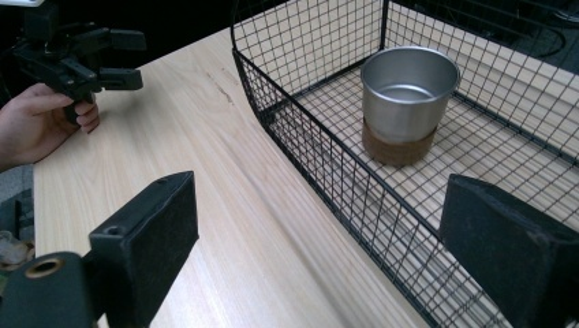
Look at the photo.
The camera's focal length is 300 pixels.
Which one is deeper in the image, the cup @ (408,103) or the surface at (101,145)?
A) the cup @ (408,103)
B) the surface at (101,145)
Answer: B)
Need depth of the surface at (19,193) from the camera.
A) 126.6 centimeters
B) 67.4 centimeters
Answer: A)
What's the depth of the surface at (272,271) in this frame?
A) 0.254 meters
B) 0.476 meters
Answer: A)
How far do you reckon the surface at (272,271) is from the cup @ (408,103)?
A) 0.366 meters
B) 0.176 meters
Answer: B)
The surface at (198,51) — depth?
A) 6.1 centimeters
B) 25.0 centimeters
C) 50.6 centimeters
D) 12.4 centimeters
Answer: C)
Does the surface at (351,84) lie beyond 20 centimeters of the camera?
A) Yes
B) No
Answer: A)
